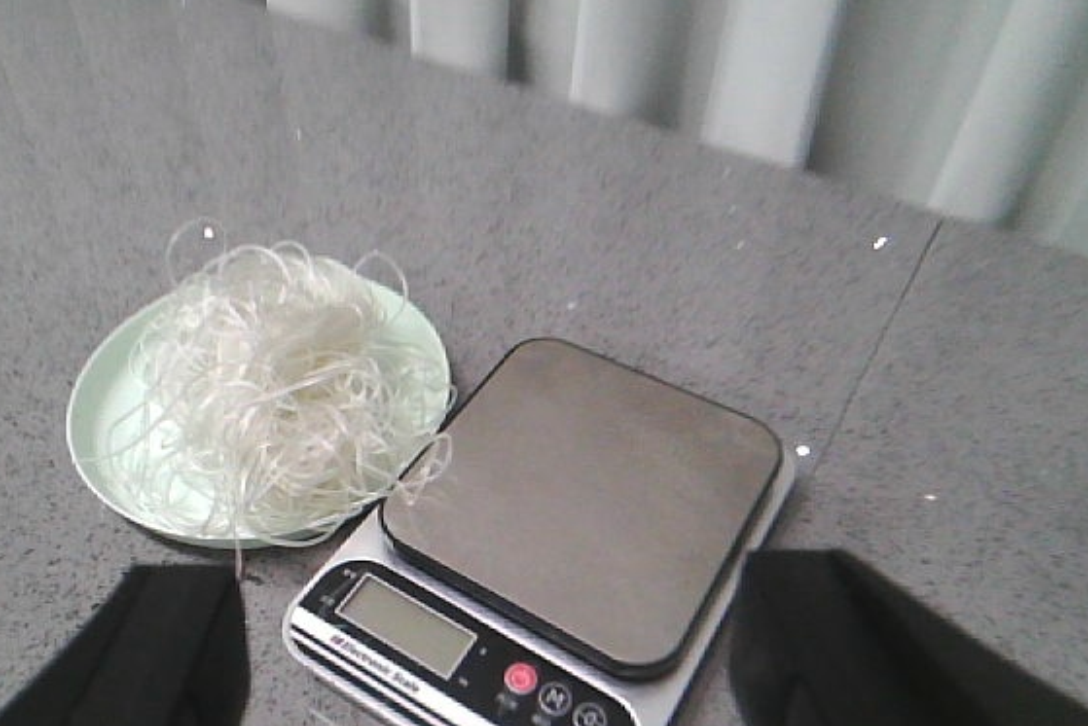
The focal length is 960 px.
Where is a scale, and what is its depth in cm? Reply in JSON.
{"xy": [526, 614], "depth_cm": 37.0}
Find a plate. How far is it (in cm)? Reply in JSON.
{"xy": [108, 390], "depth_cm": 48.7}
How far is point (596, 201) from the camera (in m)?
0.63
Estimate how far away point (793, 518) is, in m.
0.44
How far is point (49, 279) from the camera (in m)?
0.57
